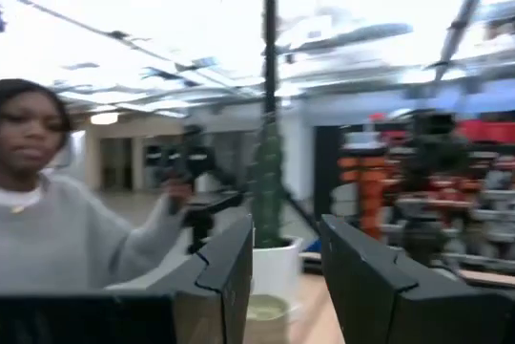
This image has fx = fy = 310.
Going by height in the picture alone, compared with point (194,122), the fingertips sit lower.
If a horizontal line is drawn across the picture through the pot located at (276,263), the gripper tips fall above it.
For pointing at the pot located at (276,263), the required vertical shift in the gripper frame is down.
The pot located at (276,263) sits 443 millimetres from the gripper's fingertips.
